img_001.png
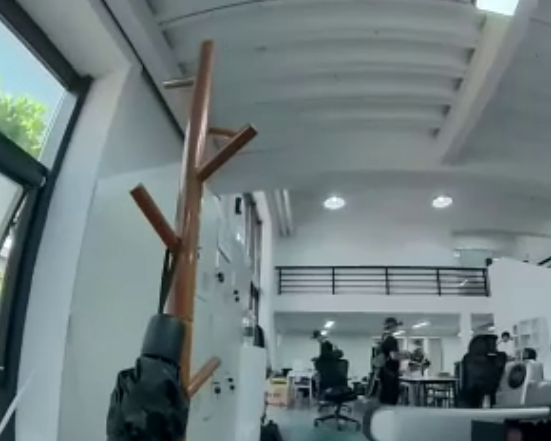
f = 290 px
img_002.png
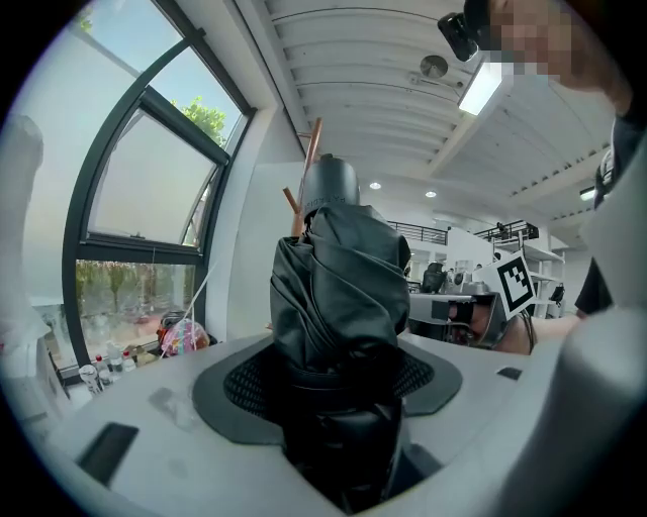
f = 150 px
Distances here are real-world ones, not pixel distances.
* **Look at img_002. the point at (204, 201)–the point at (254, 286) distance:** 32.8 inches
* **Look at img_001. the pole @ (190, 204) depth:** 13.9 inches
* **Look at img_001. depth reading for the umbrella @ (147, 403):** 7.0 inches
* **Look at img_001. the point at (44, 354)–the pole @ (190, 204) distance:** 34.5 inches
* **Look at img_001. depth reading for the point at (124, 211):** 36.5 inches
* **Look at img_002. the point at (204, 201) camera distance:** 40.1 inches
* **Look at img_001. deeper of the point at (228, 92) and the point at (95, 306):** the point at (228, 92)
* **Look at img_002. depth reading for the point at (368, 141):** 69.8 inches
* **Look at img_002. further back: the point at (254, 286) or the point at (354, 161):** the point at (354, 161)
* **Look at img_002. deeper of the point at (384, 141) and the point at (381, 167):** the point at (381, 167)
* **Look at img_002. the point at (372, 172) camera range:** 83.0 inches
